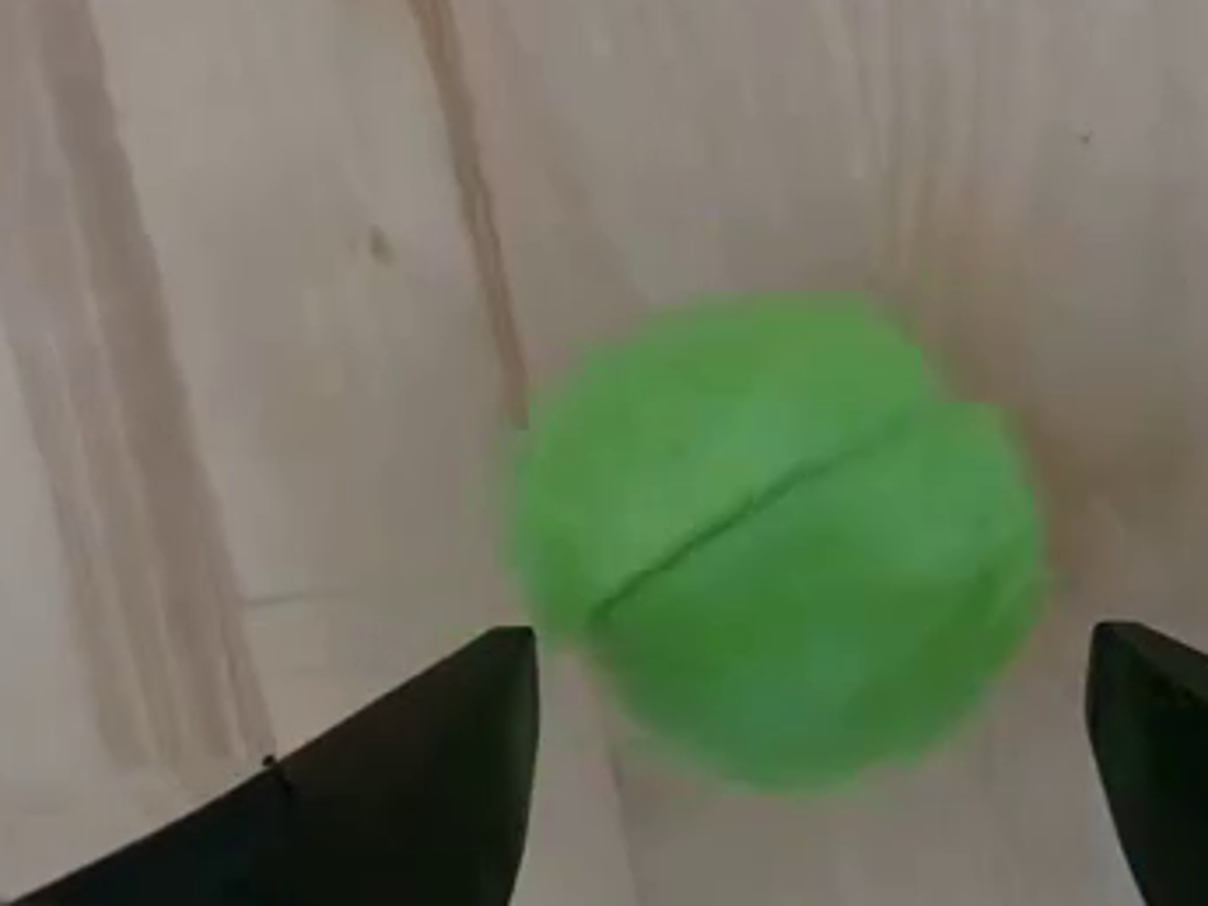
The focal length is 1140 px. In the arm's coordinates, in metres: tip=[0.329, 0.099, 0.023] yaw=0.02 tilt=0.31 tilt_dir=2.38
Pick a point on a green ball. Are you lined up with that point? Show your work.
Green ball: at (772, 505)
Spot straight below the gripper: (808, 668)
Offset right in the image ≈ -0.004 m
Offset up in the image ≈ 0.016 m
Image right, in the arm's axes = (cos(yaw), sin(yaw)) = (cos(0.02), sin(0.02)) = (1.000, 0.020)
Image up, in the arm's axes = (-sin(yaw), cos(yaw)) = (-0.020, 1.000)
Move = offset right × image right + offset up × image up = -0.004 × (1.000, 0.020) + 0.016 × (-0.020, 1.000) = (-0.004, 0.016) m
Goal = tip + move = (0.329, 0.099) + (-0.004, 0.016) = (0.325, 0.115) m
Length of the move = √((-0.004)² + 0.016²) = 0.016 m
Lined up (within 0.02 m)? 0.016 < 0.02, so yes
